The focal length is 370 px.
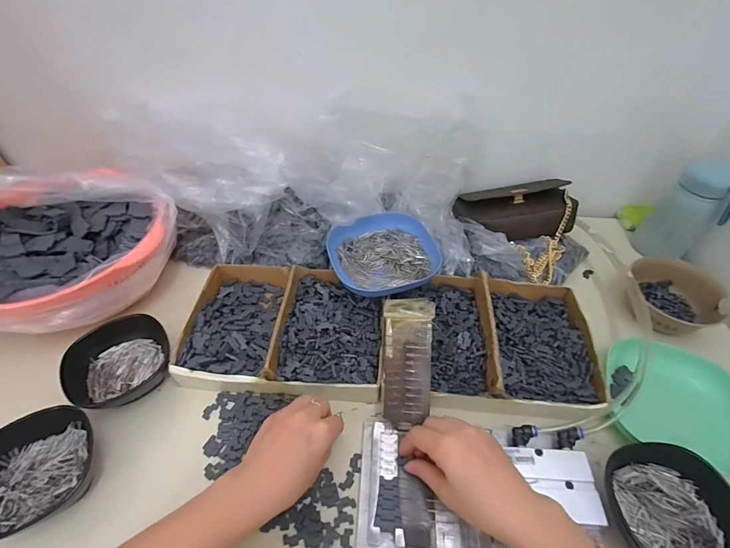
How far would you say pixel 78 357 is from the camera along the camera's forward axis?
0.434m

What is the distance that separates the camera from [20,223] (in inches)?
19.63

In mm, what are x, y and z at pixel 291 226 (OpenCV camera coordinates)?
(-108, -70, 552)

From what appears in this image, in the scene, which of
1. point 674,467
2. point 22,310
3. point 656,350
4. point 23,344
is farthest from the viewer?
point 23,344

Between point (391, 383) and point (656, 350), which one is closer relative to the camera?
point (391, 383)

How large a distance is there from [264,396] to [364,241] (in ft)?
0.794

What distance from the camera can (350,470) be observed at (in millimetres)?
385

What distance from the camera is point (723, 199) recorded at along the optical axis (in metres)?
0.489

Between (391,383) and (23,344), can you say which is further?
(23,344)

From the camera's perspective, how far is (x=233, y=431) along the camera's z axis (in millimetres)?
410

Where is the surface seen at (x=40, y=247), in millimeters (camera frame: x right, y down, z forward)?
(-401, -33, 462)

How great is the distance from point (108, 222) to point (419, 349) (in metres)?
0.433

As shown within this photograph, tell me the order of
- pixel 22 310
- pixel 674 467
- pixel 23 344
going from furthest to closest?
pixel 23 344 > pixel 22 310 > pixel 674 467

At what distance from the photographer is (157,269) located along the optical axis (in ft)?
1.596

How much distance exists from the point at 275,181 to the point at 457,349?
313mm

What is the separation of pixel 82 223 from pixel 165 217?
4.50 inches

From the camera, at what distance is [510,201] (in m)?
0.569

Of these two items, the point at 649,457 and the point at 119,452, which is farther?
the point at 119,452

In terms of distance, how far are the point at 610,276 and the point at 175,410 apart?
60.2 centimetres

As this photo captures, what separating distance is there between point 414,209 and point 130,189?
394 millimetres

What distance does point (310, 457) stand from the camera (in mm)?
321

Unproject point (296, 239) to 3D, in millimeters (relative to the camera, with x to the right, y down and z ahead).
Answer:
(-98, -50, 539)

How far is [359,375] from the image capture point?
0.416 m
